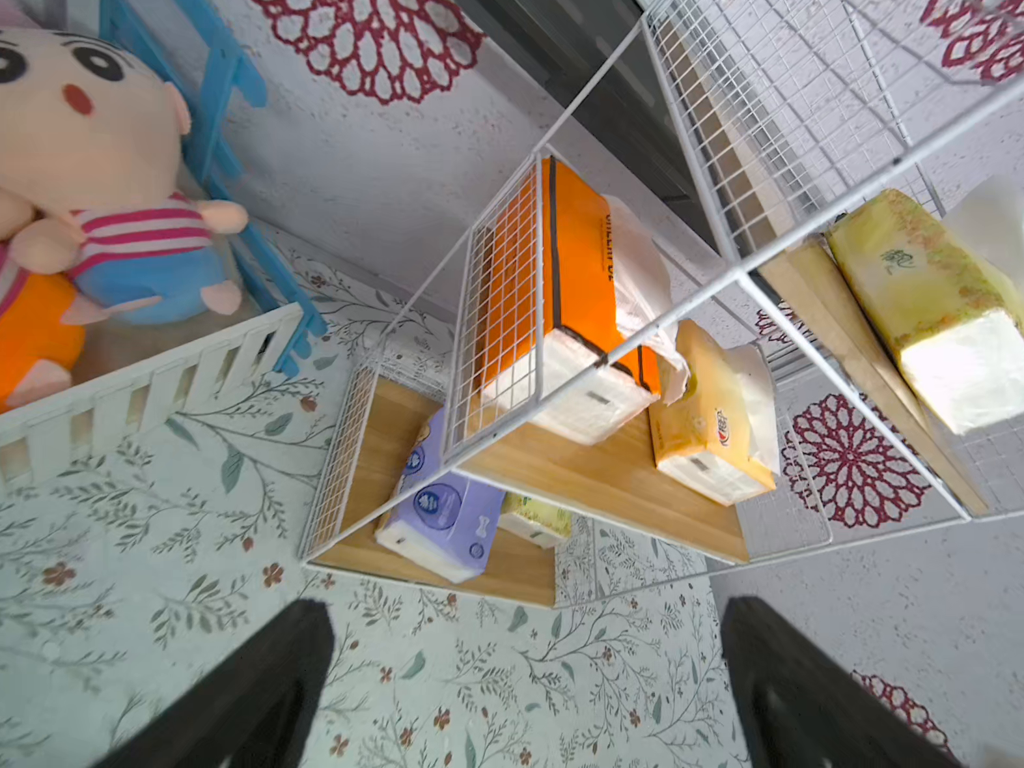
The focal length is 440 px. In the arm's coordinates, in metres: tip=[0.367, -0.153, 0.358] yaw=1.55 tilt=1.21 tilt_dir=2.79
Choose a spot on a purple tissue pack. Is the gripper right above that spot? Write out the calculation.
Purple tissue pack: pixel (440, 527)
Going straight down, the gripper lands at: (215, 679)
Error right in the picture ≈ 0.127 m
Error up in the picture ≈ 0.112 m
Picture right, in the arm's axes = (cos(yaw), sin(yaw)) = (cos(1.55), sin(1.55)) = (0.021, 1.000)
Picture up, in the arm's axes = (-sin(yaw), cos(yaw)) = (-1.000, 0.021)
Move = error right × picture right + error up × picture up = 0.127 × (0.021, 1.000) + 0.112 × (-1.000, 0.021) = (-0.109, 0.129) m
New position = tip + move = (0.367, -0.153) + (-0.109, 0.129) = (0.258, -0.024) m
Distance to move = √((-0.109)² + 0.129²) = 0.169 m
Lined up (within 0.02 m)? 0.169 ≥ 0.02, so no
